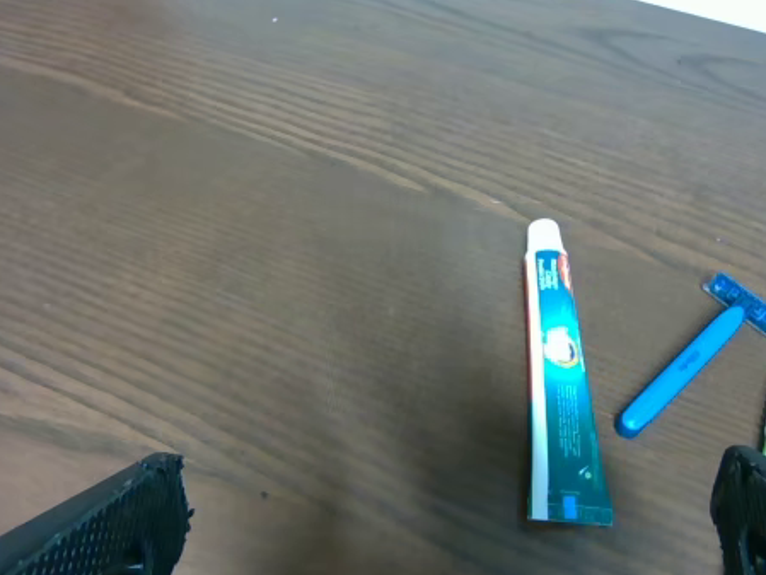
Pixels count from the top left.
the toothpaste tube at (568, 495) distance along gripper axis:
8.2 cm
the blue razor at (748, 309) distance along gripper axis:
17.4 cm
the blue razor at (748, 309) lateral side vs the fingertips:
right
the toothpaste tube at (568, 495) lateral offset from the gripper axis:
right: 5.0 cm
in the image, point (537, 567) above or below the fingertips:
below
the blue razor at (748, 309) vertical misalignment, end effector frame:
down: 6.2 cm
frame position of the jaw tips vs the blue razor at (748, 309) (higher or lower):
lower
